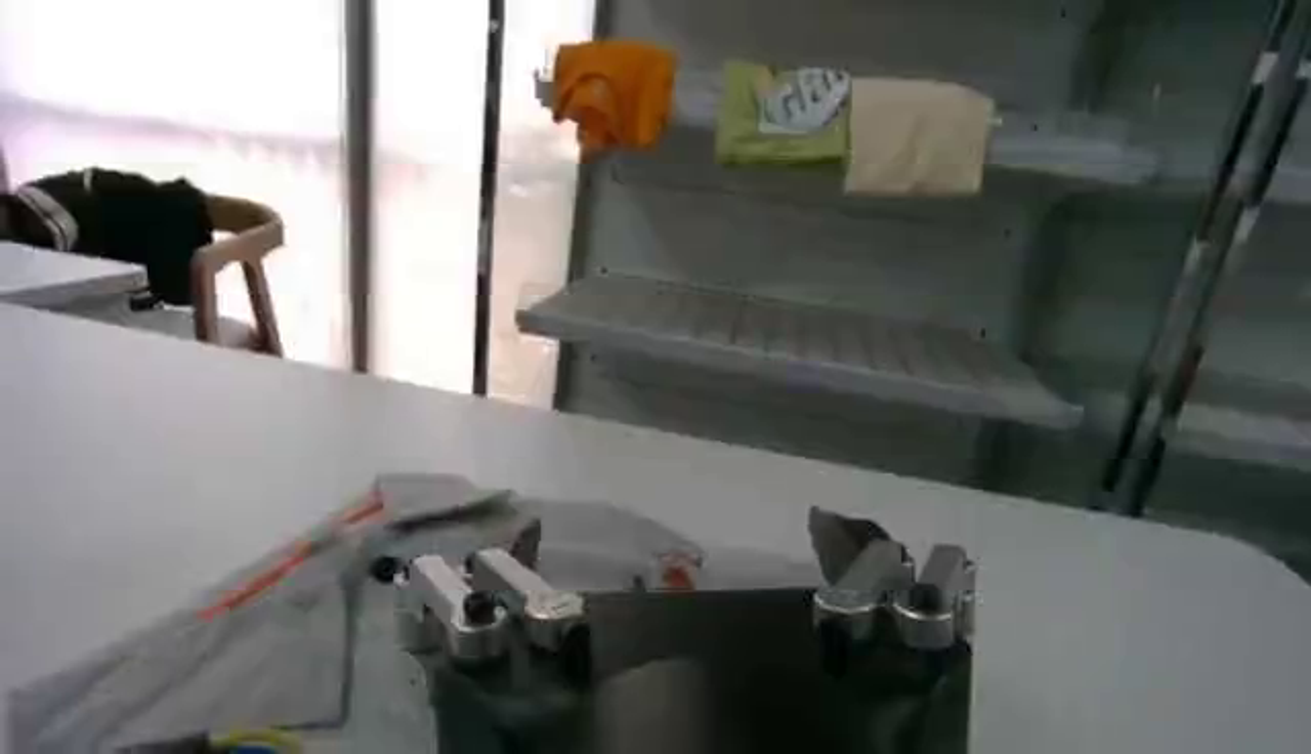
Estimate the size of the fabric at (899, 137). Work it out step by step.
True size ≈ 18.8 cm
Opposite edges: (850, 134), (985, 144)
Apparent size = √((985 − 850)² + (144 − 134)²) = 135 px
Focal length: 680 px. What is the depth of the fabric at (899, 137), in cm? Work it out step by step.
Depth = focal length × true size ÷ apparent size = 680 × 18.8 ÷ 135 = 94.7 cm
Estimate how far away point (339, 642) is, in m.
0.271
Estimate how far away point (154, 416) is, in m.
0.482
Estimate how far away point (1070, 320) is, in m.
1.256
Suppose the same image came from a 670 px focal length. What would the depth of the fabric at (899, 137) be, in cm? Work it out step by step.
Depth = focal length × true size ÷ apparent size = 670 × 18.8 ÷ 135 = 93.3 cm
